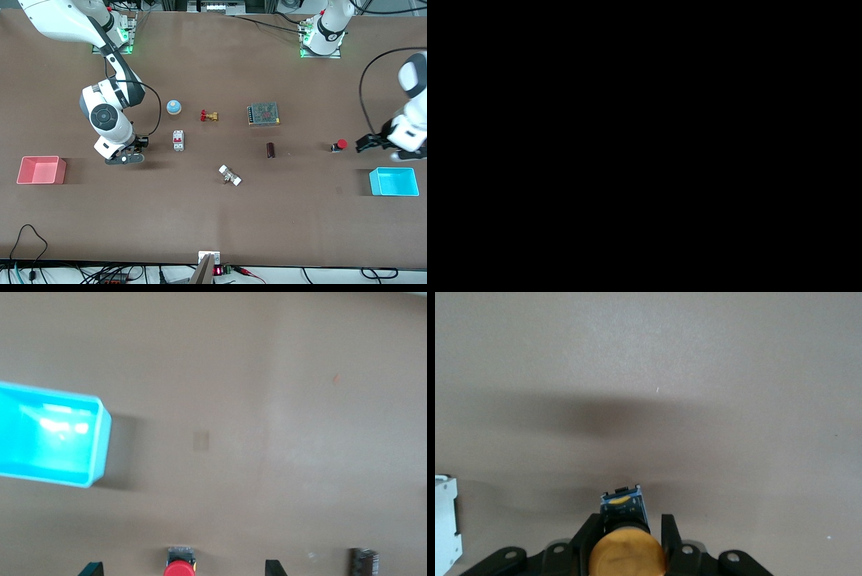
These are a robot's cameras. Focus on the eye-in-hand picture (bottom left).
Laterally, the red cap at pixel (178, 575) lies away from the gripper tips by 2 cm left.
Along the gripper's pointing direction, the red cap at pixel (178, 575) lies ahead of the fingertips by 17 cm.
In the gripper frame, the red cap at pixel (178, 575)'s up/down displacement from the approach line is 9 cm down.
